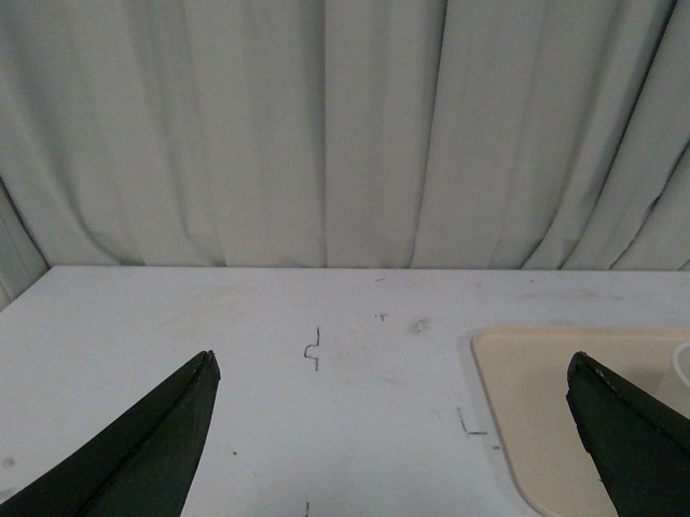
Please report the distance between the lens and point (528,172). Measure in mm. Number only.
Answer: 530
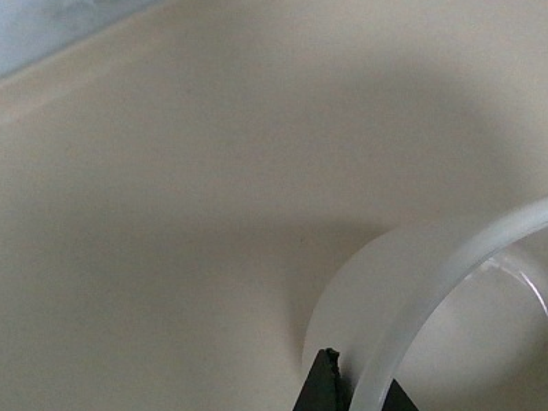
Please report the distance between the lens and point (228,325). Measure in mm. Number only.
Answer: 182
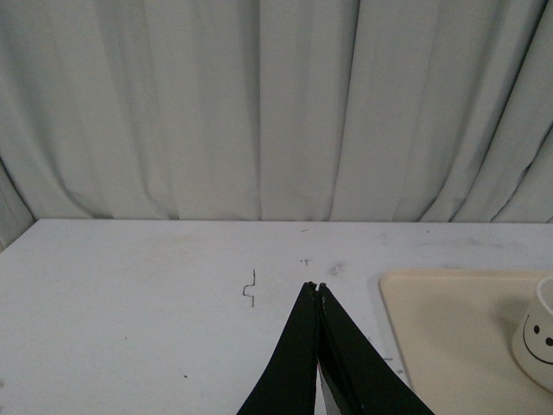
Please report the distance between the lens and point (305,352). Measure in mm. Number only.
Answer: 72
